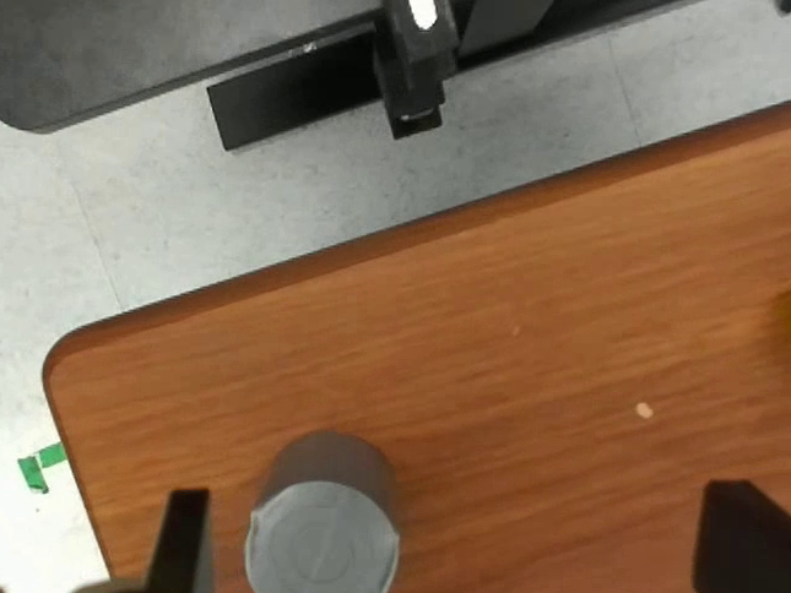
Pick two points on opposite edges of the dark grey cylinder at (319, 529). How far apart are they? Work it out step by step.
Physical size ≈ 4.0 cm
Edge pixels: (252, 516), (399, 545)
Size in pixels = √((399 - 252)² + (545 - 516)²) = 150 px
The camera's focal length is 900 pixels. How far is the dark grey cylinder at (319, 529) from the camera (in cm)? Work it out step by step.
Depth = focal length · physical size / size in pixels = 900 · 4.0 / 150 = 24.0 cm
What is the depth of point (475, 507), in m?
0.30
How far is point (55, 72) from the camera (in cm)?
33.6
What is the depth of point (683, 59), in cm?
93.2
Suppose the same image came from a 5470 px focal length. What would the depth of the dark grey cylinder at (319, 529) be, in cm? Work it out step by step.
Depth = focal length · physical size / size in pixels = 5470 · 4.0 / 150 = 145.9 cm
